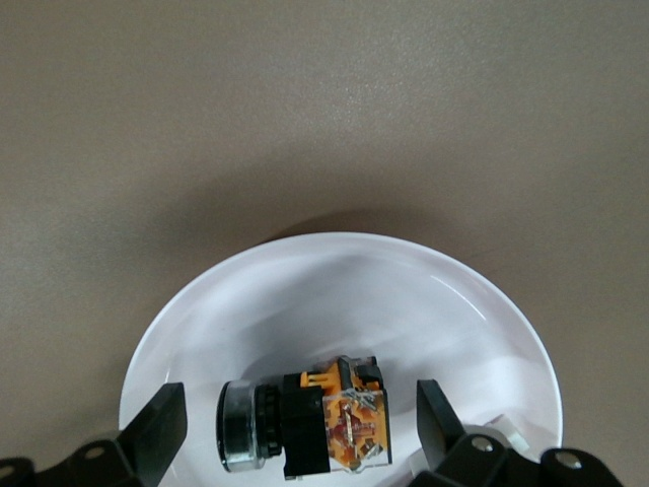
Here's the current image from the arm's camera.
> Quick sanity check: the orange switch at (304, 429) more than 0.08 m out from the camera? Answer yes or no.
yes
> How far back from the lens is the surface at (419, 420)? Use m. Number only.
0.145
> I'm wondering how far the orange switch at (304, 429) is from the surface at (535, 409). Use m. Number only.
0.101
